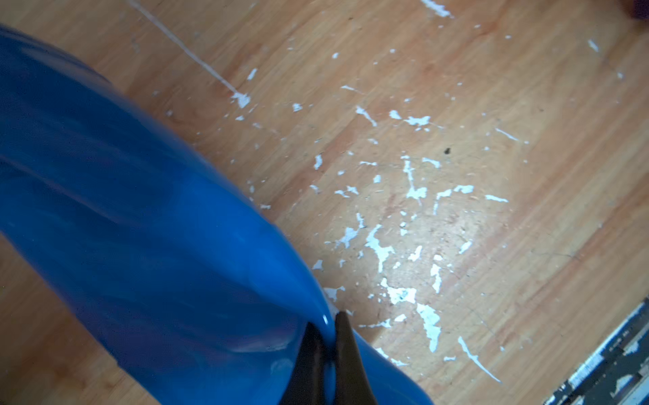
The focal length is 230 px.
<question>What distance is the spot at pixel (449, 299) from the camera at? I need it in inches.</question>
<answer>7 in.</answer>
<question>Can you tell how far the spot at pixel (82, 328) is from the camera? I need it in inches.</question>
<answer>7 in.</answer>
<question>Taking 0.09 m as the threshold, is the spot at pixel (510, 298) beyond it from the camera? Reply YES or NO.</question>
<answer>YES.</answer>
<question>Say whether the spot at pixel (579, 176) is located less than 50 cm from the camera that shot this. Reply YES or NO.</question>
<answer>YES.</answer>
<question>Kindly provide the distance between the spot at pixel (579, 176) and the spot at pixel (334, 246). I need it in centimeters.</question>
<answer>21 cm.</answer>
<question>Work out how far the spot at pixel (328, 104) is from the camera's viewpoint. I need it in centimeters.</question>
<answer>18 cm.</answer>
